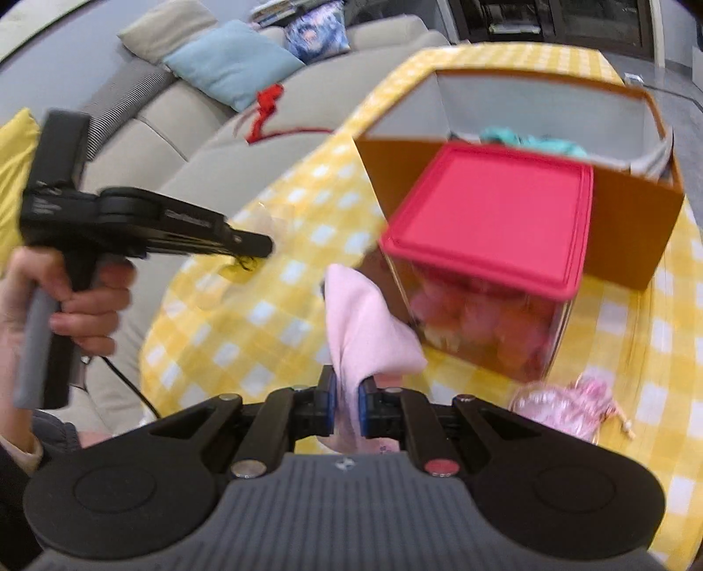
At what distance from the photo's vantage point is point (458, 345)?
23.0cm

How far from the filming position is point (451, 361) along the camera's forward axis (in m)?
0.24

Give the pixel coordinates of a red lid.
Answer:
(491, 215)

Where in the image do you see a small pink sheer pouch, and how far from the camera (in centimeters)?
(562, 403), 16.2 centimeters

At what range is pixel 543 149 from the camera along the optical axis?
0.969 ft

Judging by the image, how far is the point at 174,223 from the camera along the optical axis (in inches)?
6.35

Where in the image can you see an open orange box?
(633,229)

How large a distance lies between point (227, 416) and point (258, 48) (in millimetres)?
1396

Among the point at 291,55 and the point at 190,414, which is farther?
the point at 291,55

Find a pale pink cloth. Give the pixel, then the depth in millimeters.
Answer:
(367, 325), 133 millimeters

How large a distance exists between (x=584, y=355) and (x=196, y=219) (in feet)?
0.93

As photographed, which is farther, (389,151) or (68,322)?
(389,151)

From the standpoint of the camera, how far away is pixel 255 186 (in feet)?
1.87

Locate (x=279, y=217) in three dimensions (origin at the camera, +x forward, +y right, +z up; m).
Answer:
(0.456, -0.097, 0.113)

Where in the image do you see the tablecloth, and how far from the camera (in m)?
(246,316), 0.355 m

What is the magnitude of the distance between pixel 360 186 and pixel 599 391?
368 mm

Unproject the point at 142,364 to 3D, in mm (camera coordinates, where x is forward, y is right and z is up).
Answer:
(377, -276, -92)

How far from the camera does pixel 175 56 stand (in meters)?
0.86

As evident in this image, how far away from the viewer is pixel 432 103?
37.2 centimetres

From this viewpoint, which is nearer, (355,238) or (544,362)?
(544,362)

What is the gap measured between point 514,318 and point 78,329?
25.4cm

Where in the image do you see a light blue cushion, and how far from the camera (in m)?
(229, 61), 0.928 m

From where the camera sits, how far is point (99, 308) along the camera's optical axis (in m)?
0.16
